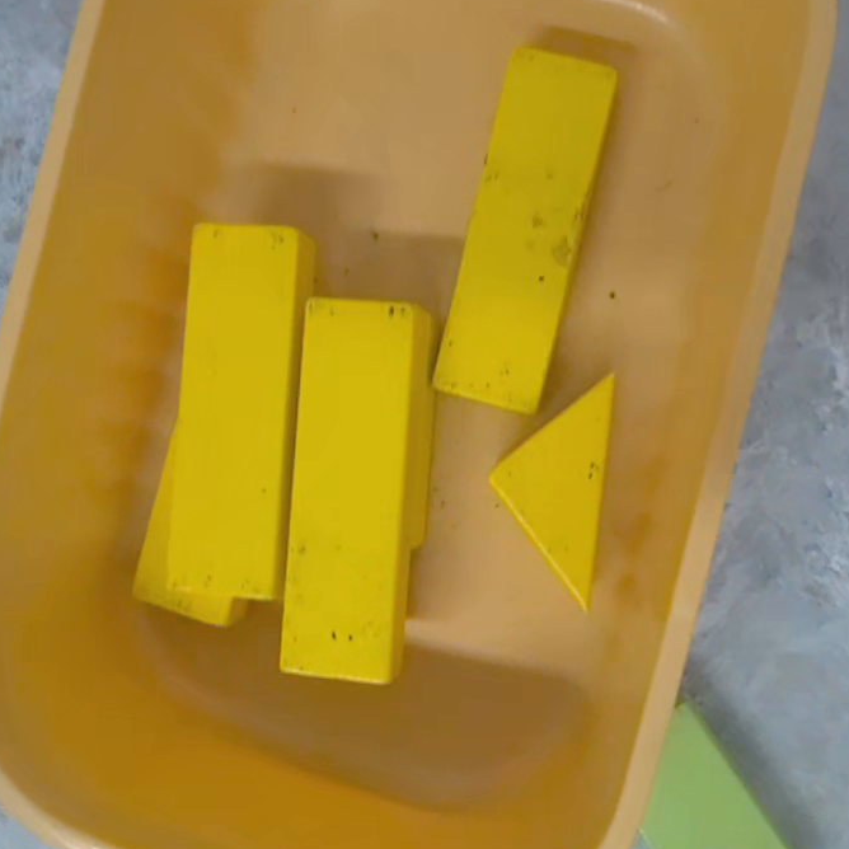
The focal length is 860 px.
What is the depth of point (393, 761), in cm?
24.4
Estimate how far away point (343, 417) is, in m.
0.22
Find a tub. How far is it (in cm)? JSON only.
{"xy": [168, 40], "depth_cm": 22.0}
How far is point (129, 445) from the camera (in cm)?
24.3
